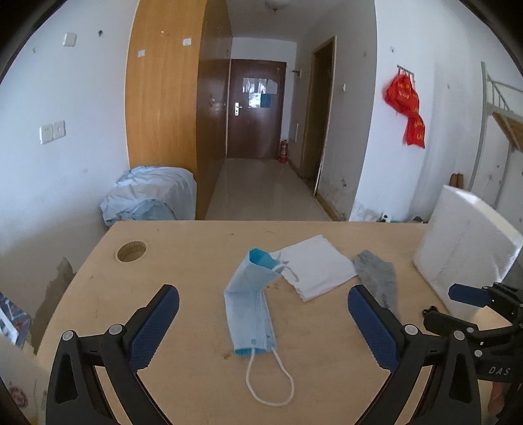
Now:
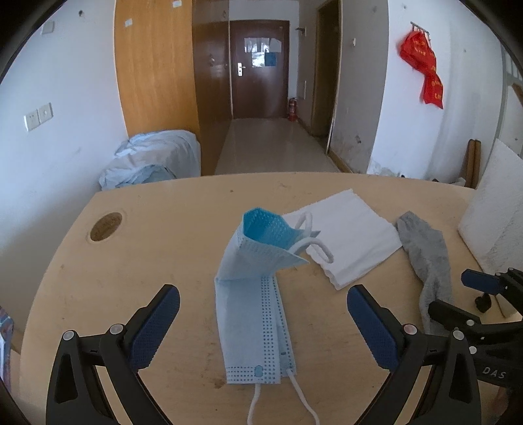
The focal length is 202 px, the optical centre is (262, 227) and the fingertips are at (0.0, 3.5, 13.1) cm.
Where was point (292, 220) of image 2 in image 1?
[274, 255]
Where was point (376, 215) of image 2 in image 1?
[338, 253]
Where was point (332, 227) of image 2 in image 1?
[304, 261]
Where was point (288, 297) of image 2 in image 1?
[271, 304]
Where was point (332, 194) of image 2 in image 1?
[306, 238]
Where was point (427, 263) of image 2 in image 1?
[376, 285]
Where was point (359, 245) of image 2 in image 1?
[322, 273]
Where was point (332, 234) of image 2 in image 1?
[303, 266]
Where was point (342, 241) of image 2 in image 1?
[309, 270]
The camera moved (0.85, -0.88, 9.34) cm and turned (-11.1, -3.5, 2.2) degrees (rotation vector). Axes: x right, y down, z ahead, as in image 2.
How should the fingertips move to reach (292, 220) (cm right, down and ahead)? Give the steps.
Match in image 1: (274, 255)
Lens distortion: small
Without the rotation = (274, 255) rotated by (11.1, 3.5, -2.2) degrees = (287, 215)
Shift in x = 287 - 292 = -5 px, too small to triangulate
Depth by eye: about 19.9 cm
Right of the camera = (x - centre x) * depth / focal length = (292 - 262) * 19.9 / 202 = 3.0 cm
Down from the camera = (y - centre y) * depth / focal length = (220 - 227) * 19.9 / 202 = -0.7 cm
Offset = (right, down, depth) - fingertips = (3.0, -0.7, 19.9) - (0.0, 3.5, 13.1) = (3.0, -4.2, 6.8) cm
Would closing now pinch that exact spot? no
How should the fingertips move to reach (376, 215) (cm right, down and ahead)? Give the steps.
Match in image 1: (338, 253)
Lens distortion: too large to triangulate
Depth by eye: about 21.3 cm
Right of the camera: about 13.6 cm
Down from the camera: about -1.5 cm
Offset = (right, down, depth) - fingertips = (13.6, -1.5, 21.3) - (0.0, 3.5, 13.1) = (13.6, -5.0, 8.2) cm
Would closing now pinch that exact spot? no
